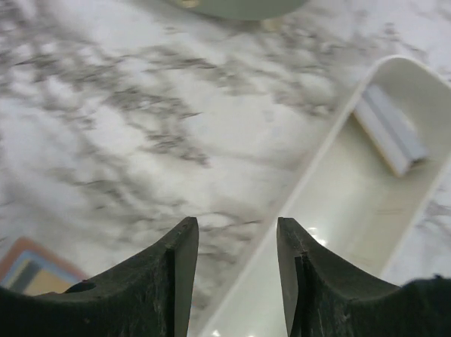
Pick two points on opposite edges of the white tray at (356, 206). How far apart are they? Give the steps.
True span ≈ 11.6 cm
Edges: (284, 198), (385, 266)
Apparent span = √((385 - 284)² + (266 - 198)²) = 122 px
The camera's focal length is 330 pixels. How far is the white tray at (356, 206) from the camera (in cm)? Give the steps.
Depth = focal length · true span / apparent span = 330 · 11.6 / 122 = 31.4 cm
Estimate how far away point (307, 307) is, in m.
0.08
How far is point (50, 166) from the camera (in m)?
0.32
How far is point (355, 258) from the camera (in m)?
0.34
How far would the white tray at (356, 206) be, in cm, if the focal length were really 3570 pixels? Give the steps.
Depth = focal length · true span / apparent span = 3570 · 11.6 / 122 = 339.4 cm
